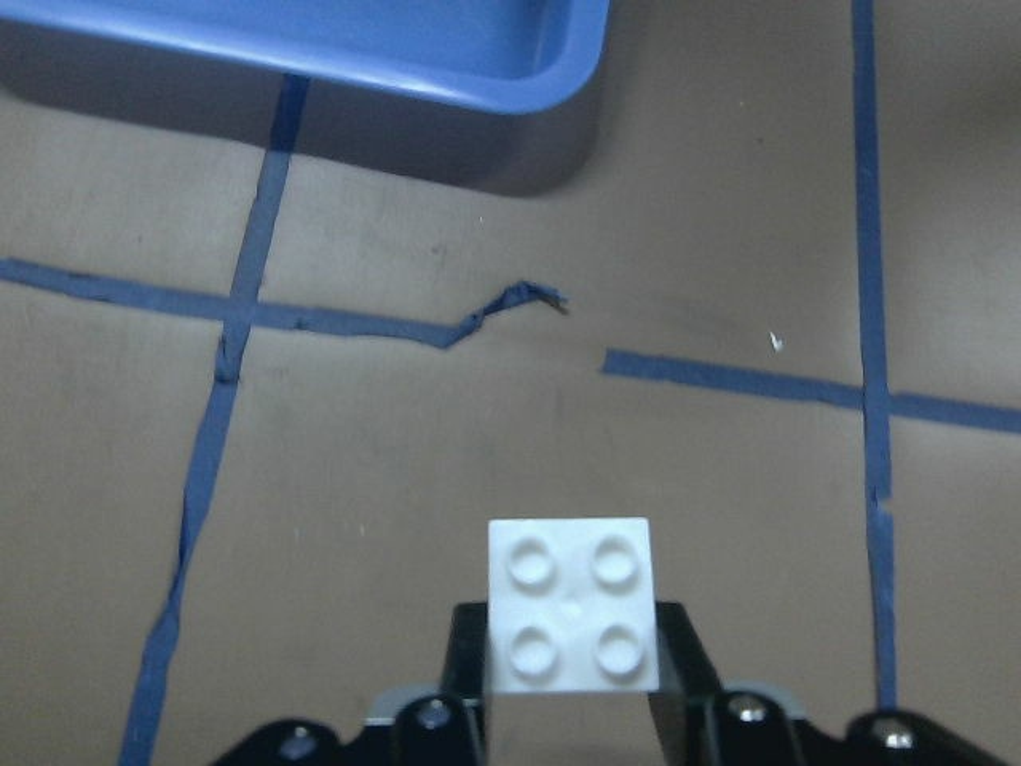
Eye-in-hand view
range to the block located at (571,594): 14.1 cm
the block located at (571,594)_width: 3.1 cm
